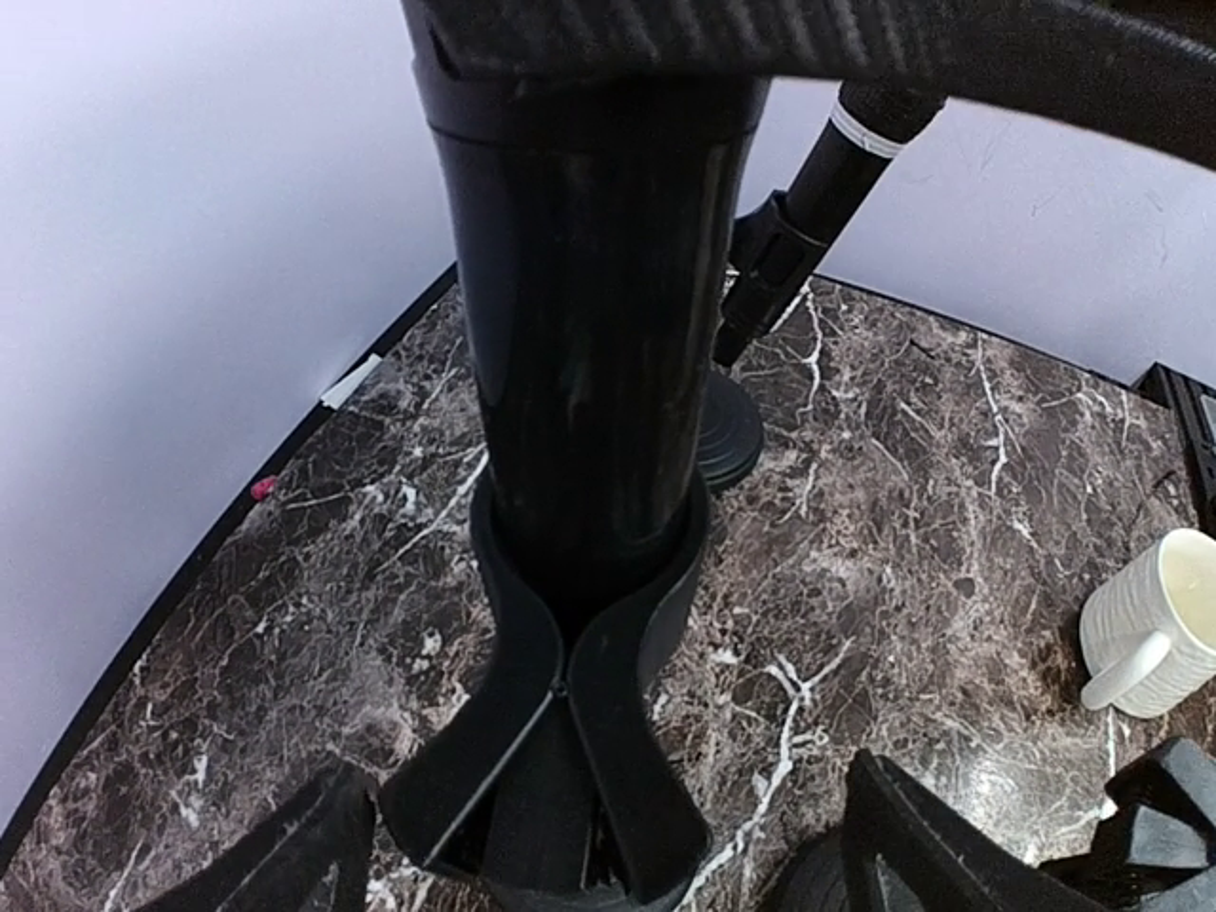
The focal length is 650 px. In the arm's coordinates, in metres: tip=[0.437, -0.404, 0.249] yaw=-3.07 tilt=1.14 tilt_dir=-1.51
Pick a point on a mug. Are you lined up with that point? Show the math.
Mug: at (1150, 618)
Spot straight below the gripper: (608, 803)
Offset right in the picture ≈ 0.312 m
Offset up in the picture ≈ 0.085 m
Picture right, in the arm's axes = (cos(yaw), sin(yaw)) = (cos(-3.07), sin(-3.07)) = (-0.997, -0.072)
Picture up, in the arm's axes = (-sin(yaw), cos(yaw)) = (0.072, -0.997)
Move = offset right * picture right + offset up * picture up = 0.312 * (-0.997, -0.072) + 0.085 * (0.072, -0.997) = (-0.305, -0.107) m
Target = tip + move = (0.437, -0.404) + (-0.305, -0.107) = (0.132, -0.511) m
Distance to move = sqrt((-0.305)^2 + (-0.107)^2) = 0.323 m
Lined up (within 0.02 m)? 0.323 >= 0.02, so no
